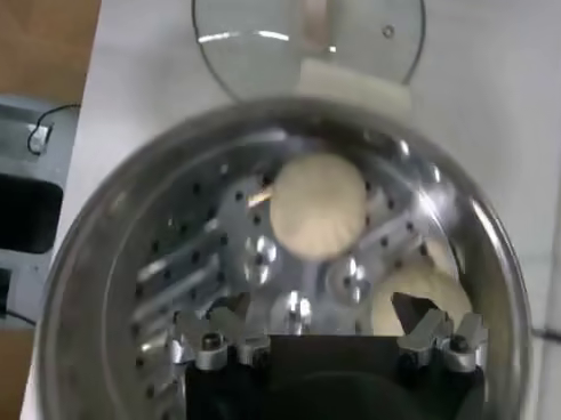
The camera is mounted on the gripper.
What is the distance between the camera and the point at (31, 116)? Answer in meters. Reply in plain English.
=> The distance from the camera to the point at (31, 116) is 0.974 meters.
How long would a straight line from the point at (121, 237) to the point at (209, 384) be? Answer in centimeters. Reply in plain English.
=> The point at (121, 237) and the point at (209, 384) sit about 17.6 centimeters from each other.
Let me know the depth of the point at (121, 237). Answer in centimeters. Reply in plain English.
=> The estimated depth of the point at (121, 237) from the camera is 28.1 centimeters.
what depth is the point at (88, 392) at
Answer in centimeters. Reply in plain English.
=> Looking through the camera, the point at (88, 392) is about 25.6 centimeters away.
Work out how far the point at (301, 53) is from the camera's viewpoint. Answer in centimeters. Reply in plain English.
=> The point at (301, 53) lies at roughly 45.2 centimeters from the camera.
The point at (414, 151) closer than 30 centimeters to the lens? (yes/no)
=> Yes
